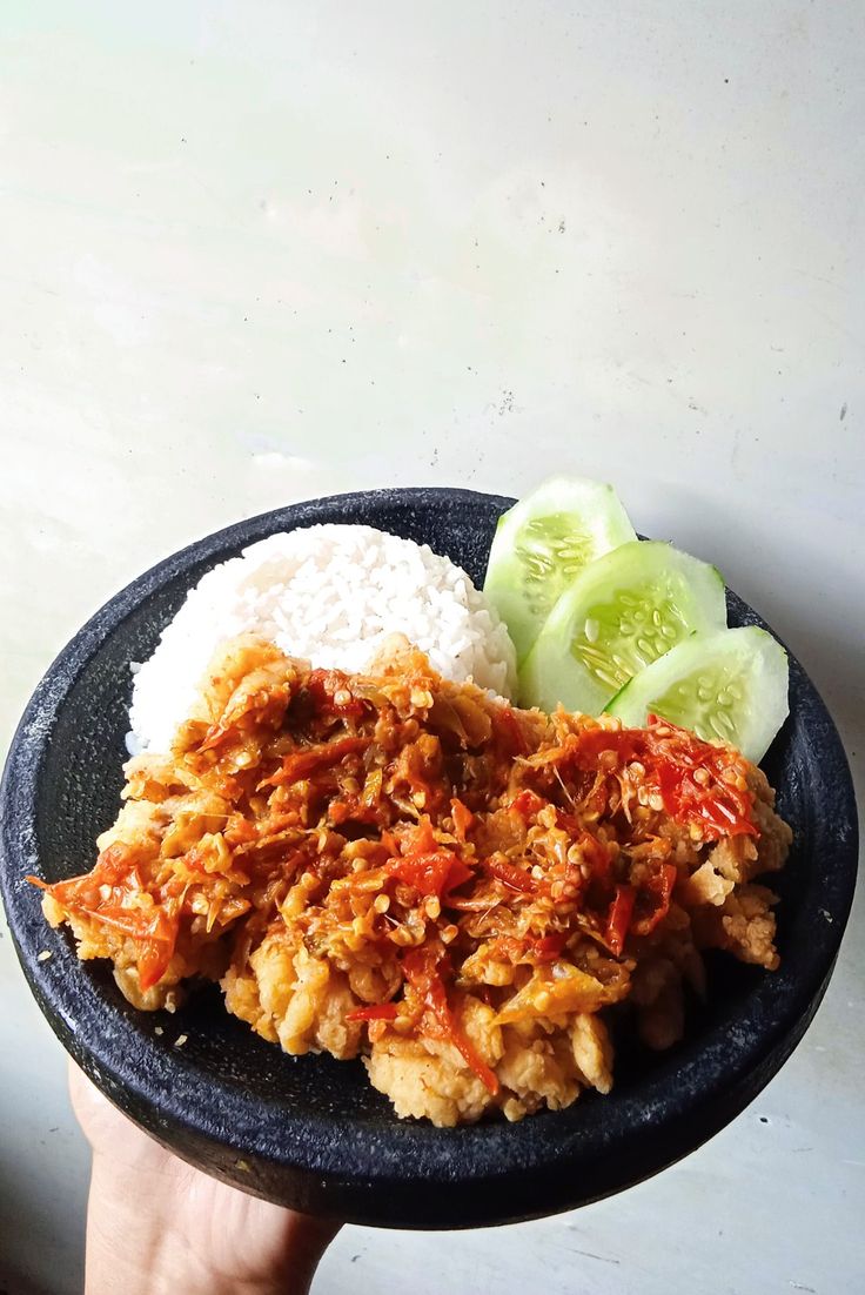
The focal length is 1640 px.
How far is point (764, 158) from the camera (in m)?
0.371
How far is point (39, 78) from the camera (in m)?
0.414
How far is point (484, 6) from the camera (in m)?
0.372
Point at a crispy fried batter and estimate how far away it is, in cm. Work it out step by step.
Location: (428, 876)
Endpoints: (54, 886), (770, 906)
Size in pixels = sqrt((770 - 54)^2 + (906 - 886)^2) = 716 px
Actual size ≈ 14.5 cm
Depth = focal length * actual size / size in pixels = 1640 * 14.5 / 716 = 33.2 cm
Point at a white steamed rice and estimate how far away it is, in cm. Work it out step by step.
Location: (322, 617)
Endpoints: (139, 669), (481, 594)
Size in pixels = sqrt((481 - 139)^2 + (669 - 594)^2) = 350 px
Actual size ≈ 8.6 cm
Depth = focal length * actual size / size in pixels = 1640 * 8.6 / 350 = 40.3 cm
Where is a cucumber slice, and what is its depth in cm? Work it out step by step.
Location: (621, 623)
Endpoints: (520, 696), (706, 563)
Size in pixels = sqrt((706 - 520)^2 + (696 - 563)^2) = 229 px
Actual size ≈ 5.4 cm
Depth = focal length * actual size / size in pixels = 1640 * 5.4 / 229 = 38.7 cm
